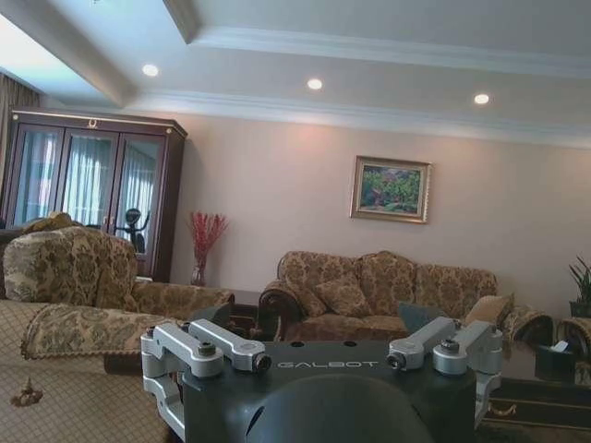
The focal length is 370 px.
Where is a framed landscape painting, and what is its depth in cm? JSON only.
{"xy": [391, 189], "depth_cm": 378.6}
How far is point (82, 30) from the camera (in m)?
2.82
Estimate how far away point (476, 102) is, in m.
3.48
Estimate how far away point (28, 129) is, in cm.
344.0
